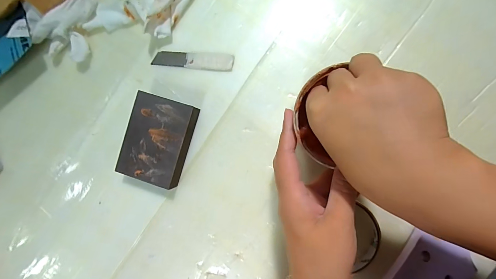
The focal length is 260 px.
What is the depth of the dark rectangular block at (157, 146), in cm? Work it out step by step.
Edges: (170, 99), (144, 182)
Actual size ≈ 10.1 cm
Size in pixels = sqrt((170 - 144)^2 + (182 - 99)^2) = 87 px
Distance = focal length * actual size / size in pixels = 260 * 10.1 / 87 = 30.2 cm
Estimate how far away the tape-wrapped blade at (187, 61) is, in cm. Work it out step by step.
Edges: (154, 57), (233, 62)
Actual size ≈ 9.4 cm
Size in pixels = sqrt((233 - 154)^2 + (62 - 57)^2) = 79 px
Distance = focal length * actual size / size in pixels = 260 * 9.4 / 79 = 30.9 cm
